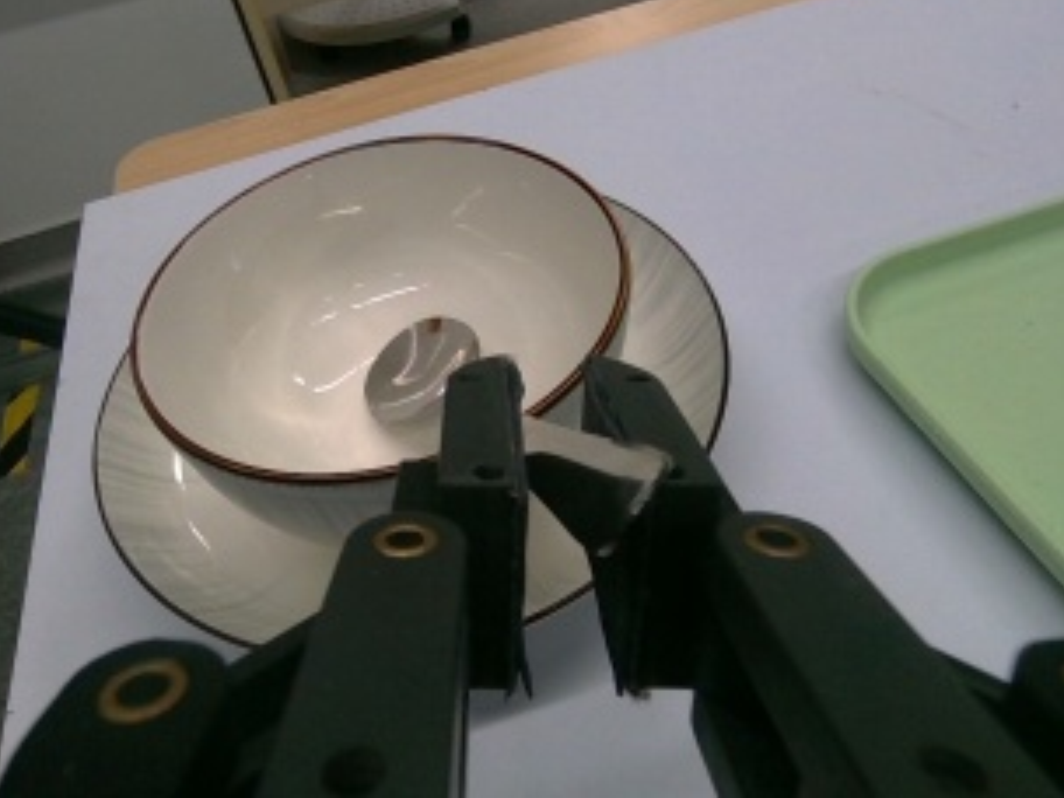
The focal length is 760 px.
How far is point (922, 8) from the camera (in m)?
0.365
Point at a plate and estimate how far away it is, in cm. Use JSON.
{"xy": [218, 561], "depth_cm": 19.1}
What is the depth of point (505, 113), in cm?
35.4
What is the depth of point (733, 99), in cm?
33.5
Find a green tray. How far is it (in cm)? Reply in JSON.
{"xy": [1034, 320], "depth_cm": 22.5}
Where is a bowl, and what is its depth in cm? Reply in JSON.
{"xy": [411, 236], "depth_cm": 21.3}
